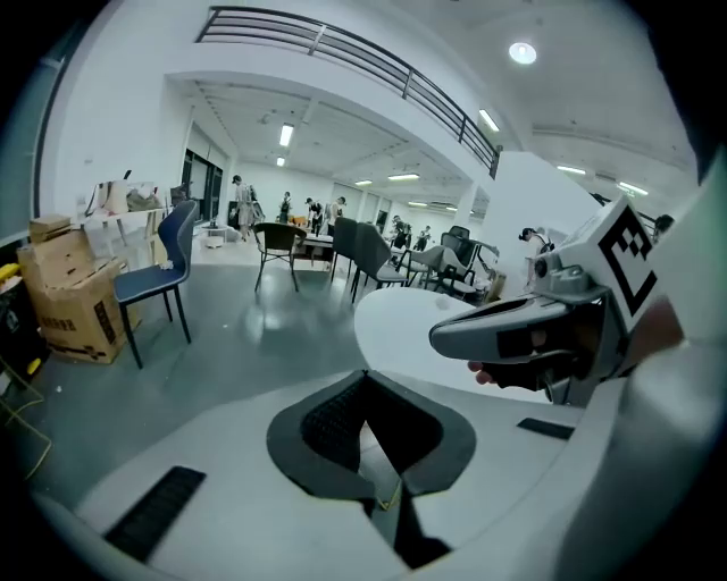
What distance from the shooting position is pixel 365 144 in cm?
338.8

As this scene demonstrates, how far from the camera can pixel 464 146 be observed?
2903 millimetres

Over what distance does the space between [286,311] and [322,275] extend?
3.508ft

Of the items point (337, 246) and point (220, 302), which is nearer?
point (220, 302)

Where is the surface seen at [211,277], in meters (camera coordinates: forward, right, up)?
(1.606, -1.736, 0.086)

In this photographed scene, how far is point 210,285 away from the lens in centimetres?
146.1

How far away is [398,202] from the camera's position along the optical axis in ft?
17.457

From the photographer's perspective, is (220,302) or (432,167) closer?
(220,302)

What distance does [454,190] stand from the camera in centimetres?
450.1

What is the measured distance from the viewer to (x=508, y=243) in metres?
3.260

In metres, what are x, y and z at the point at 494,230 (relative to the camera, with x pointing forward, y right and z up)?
(3.543, 3.292, 1.346)

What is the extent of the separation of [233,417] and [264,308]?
969 millimetres

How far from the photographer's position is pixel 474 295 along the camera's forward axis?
302.2cm

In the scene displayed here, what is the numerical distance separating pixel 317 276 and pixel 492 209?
452.4 cm

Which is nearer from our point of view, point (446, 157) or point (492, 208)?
point (446, 157)

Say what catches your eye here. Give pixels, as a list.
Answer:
- blue chair (158, 272)

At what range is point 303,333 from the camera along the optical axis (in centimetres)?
124.4

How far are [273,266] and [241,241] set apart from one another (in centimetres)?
301.7
